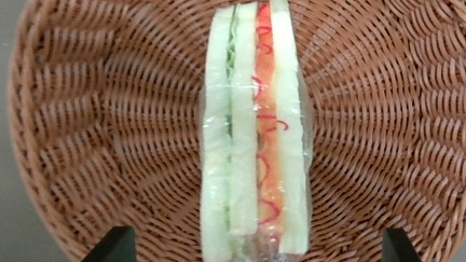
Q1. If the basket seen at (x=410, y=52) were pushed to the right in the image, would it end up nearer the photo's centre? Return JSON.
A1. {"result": "no"}

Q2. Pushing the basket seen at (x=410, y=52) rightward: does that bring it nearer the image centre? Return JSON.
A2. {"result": "no"}

